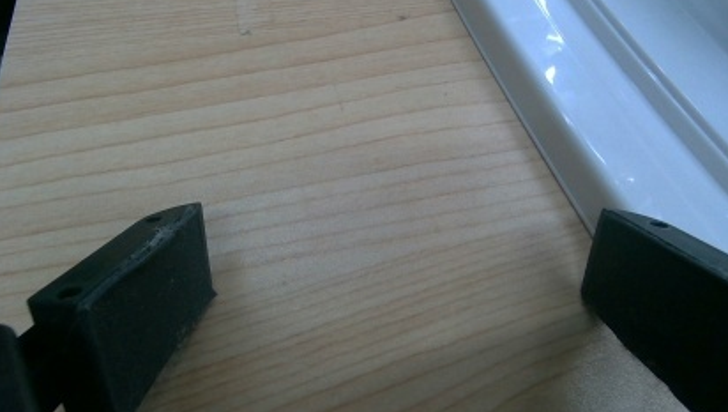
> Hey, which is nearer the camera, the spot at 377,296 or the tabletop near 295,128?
The spot at 377,296.
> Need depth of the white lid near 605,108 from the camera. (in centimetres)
11.7 cm.
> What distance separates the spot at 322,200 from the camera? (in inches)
4.2 in.
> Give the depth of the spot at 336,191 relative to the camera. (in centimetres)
10.9 cm.
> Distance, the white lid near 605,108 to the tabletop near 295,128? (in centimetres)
9.5 cm.
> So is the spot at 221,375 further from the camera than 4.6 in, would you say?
No.
